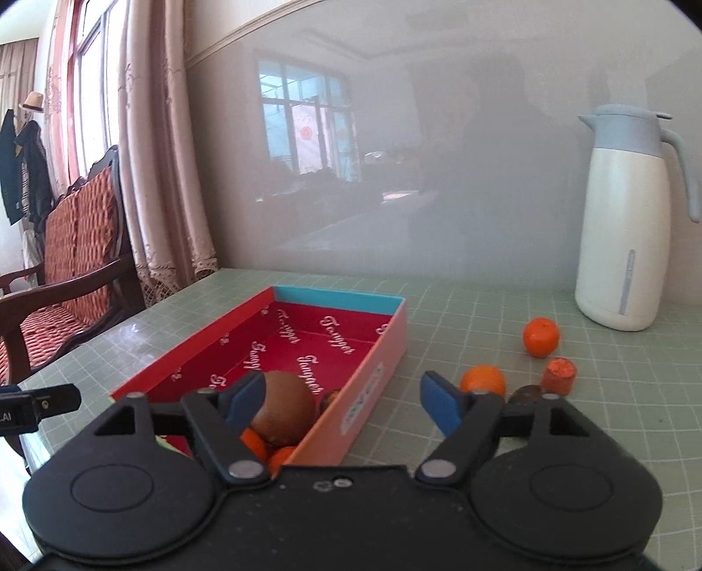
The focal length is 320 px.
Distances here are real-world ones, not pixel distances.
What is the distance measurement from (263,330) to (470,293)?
0.933ft

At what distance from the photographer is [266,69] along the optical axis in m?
0.523

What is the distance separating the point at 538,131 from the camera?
1.180 ft

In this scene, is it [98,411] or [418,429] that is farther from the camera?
[98,411]

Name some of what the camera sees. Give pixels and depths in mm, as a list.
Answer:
- brown kiwi [281,406]: 220 mm
- dark brown round fruit [527,391]: 213 mm

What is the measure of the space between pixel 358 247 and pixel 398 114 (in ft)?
0.799

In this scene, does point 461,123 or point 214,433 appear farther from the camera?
point 461,123

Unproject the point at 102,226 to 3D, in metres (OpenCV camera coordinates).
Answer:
(-0.704, -0.210, 0.748)

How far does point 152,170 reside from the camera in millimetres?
601

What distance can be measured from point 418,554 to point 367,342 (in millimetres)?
322

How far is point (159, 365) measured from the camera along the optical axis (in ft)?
0.823

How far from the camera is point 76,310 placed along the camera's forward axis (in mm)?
1027

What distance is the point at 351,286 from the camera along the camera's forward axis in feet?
1.694

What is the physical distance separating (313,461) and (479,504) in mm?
150

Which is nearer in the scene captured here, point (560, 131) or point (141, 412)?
point (141, 412)

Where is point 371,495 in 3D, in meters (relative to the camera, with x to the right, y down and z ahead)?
(0.005, 0.035, 0.050)

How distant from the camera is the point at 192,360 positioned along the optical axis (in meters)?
0.285

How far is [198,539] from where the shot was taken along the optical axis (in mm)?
37
